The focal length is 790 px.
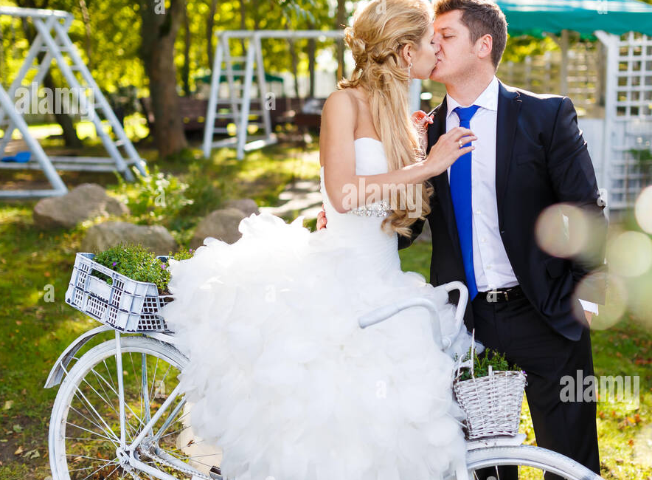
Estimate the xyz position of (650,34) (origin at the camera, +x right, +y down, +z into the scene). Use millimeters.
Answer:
(3971, -2514, 9333)

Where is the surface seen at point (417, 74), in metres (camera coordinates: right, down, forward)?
(0.33, -0.58, 2.77)

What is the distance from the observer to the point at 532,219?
270cm

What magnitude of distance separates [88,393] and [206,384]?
87.6 inches

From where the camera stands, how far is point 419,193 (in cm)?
282

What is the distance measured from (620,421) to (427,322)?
2726 mm

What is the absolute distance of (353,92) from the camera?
2.76 metres

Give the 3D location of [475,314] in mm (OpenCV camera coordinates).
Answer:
(554, 277, 2883)

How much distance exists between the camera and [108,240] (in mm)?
7552

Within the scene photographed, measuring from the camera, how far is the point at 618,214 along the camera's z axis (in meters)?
10.5

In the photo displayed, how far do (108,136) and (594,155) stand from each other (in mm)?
6967

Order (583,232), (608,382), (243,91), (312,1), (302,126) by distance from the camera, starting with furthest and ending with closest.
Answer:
1. (302,126)
2. (243,91)
3. (312,1)
4. (608,382)
5. (583,232)

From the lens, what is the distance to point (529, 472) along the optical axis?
160 inches

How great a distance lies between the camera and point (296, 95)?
73.6ft

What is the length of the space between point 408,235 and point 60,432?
5.24 feet

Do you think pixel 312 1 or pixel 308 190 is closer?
pixel 312 1

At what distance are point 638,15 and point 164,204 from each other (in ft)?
19.9

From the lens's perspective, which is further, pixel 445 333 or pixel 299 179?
pixel 299 179

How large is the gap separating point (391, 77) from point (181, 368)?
4.53 ft

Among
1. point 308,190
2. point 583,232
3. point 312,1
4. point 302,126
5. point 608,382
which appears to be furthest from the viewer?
point 302,126

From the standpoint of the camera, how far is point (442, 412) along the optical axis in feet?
7.76

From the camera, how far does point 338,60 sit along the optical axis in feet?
67.3

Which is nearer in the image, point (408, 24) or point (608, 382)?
point (408, 24)
